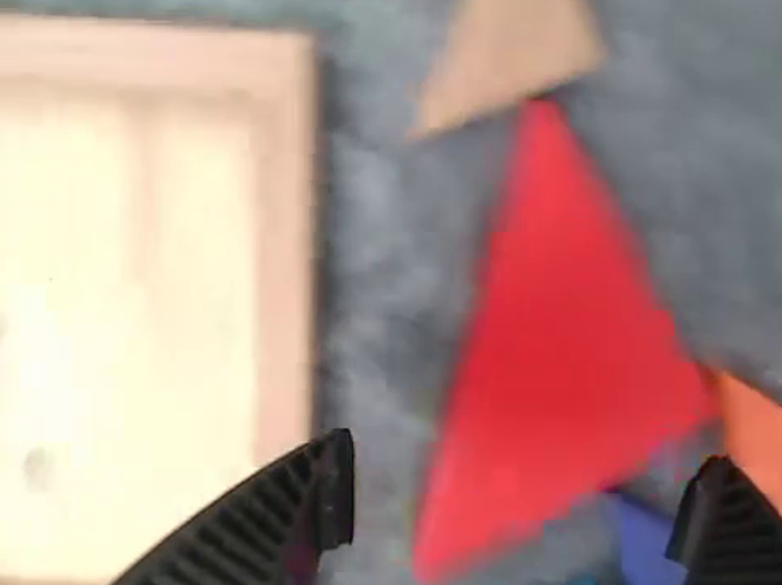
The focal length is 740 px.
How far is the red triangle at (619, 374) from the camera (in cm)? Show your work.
Actual size ≈ 4.7 cm
Opposite edges: (470, 337), (713, 398)
Size in pixels = √((713 - 470)² + (398 - 337)²) = 251 px
Depth = focal length · actual size / size in pixels = 740 · 4.7 / 251 = 13.9 cm
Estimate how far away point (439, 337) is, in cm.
14.6
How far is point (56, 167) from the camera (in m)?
0.138
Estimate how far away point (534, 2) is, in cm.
12.3
